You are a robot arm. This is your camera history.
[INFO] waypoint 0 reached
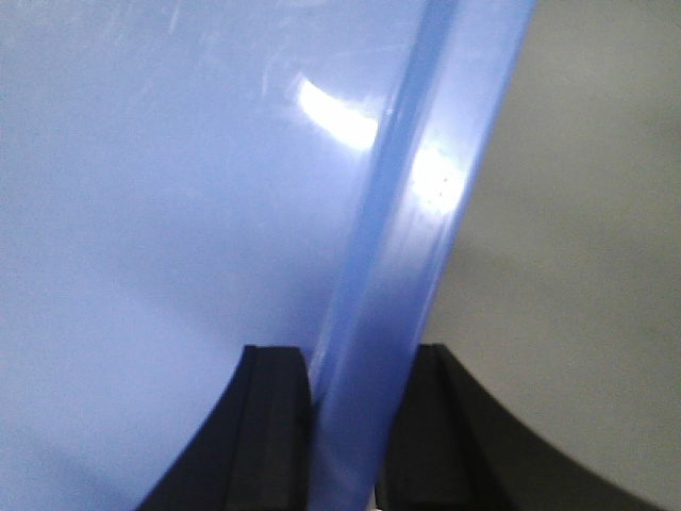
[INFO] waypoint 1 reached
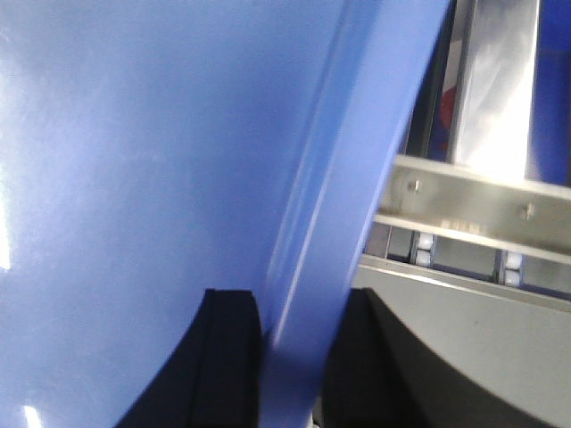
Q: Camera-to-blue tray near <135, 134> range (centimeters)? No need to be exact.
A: The blue tray near <135, 134> sits about 14 centimetres away.
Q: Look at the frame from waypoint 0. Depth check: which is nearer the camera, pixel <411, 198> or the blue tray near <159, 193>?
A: That would be pixel <411, 198>.
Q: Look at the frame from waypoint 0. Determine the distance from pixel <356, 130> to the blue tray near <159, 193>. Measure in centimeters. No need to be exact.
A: That's roughly 6 centimetres.
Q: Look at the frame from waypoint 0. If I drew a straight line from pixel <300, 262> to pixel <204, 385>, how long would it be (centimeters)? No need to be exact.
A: approx 5 centimetres
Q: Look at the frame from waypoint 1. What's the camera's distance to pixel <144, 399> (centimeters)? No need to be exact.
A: Roughly 7 centimetres from the viewpoint.
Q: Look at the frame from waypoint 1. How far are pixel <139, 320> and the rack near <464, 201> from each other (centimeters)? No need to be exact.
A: About 17 centimetres.
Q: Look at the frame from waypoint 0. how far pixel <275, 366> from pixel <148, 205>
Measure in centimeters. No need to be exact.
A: Close to 8 centimetres.
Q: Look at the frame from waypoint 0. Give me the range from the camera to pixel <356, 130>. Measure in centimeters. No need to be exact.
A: The camera is 15 centimetres from pixel <356, 130>.
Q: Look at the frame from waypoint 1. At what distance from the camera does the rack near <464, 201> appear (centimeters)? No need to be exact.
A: Its depth is about 23 centimetres.
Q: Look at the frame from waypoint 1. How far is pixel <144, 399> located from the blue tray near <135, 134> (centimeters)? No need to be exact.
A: That's roughly 9 centimetres.
